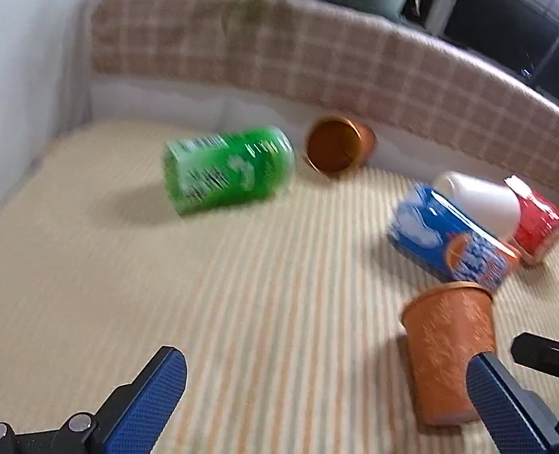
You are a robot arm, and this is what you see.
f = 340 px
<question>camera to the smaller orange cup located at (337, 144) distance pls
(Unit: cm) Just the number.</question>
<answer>41.8</answer>
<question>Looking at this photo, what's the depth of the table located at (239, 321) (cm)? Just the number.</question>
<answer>23.0</answer>
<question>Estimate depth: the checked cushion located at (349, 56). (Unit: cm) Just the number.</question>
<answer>38.0</answer>
